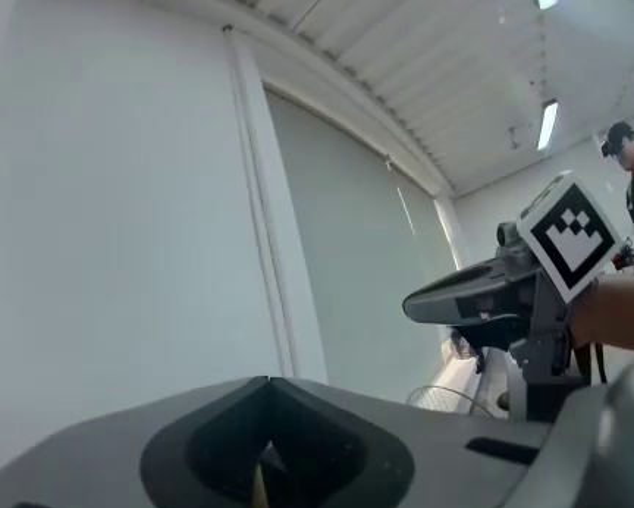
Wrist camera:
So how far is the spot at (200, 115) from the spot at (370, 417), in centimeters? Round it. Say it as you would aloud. seventy-seven centimetres
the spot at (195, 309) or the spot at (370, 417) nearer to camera the spot at (370, 417)
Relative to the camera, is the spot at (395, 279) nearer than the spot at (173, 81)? no
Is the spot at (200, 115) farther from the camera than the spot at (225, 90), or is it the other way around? the spot at (225, 90)
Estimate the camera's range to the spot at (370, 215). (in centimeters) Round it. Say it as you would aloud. one hundred sixty-one centimetres
